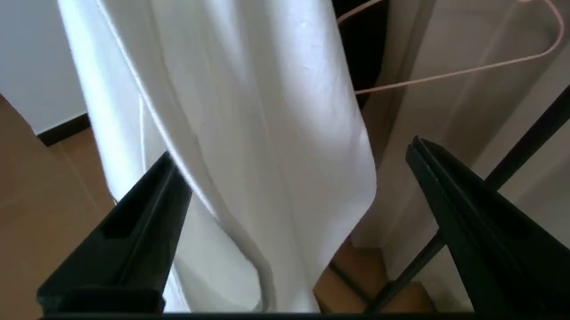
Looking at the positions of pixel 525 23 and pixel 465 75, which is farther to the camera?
pixel 465 75

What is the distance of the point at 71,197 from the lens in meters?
1.32

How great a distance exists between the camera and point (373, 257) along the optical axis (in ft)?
3.98

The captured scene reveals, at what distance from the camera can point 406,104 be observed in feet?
2.18

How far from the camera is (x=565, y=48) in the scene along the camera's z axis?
0.42 m

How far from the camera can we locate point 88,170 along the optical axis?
56.18 inches

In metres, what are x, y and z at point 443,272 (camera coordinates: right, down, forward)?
(0.559, 0.388, 0.983)

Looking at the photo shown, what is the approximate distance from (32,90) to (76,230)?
723mm

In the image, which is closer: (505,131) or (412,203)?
(505,131)

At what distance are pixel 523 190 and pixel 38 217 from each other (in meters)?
1.73

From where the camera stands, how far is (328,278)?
1.16 m

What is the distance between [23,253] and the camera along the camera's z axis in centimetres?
113.7

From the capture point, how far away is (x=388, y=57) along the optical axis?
0.64 metres

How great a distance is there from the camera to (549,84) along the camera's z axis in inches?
17.75

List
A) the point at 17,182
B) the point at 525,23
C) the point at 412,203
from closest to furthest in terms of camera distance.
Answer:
1. the point at 525,23
2. the point at 412,203
3. the point at 17,182

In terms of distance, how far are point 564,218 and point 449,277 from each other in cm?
48.3

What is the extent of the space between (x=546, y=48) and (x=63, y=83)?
181.3cm

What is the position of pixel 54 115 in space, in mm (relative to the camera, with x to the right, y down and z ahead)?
(-1182, -236, 1489)

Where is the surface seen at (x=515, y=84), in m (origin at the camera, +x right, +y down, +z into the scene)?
(0.411, -0.135, 0.500)

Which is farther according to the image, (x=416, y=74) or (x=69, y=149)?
(x=69, y=149)

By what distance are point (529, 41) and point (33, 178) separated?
1872mm

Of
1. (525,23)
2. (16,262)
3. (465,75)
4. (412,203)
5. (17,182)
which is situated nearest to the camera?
(525,23)

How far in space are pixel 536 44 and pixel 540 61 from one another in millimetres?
28
